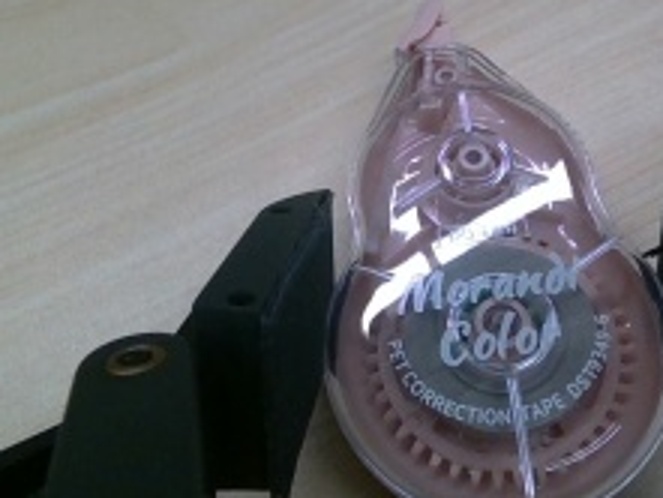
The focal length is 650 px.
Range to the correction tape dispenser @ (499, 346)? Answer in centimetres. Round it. 8 cm.
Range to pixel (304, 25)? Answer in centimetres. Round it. 15 cm.
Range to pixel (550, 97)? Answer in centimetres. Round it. 13 cm.
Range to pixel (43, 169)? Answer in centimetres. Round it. 14 cm.
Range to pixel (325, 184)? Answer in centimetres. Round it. 13 cm.
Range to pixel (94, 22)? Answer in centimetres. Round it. 16 cm.
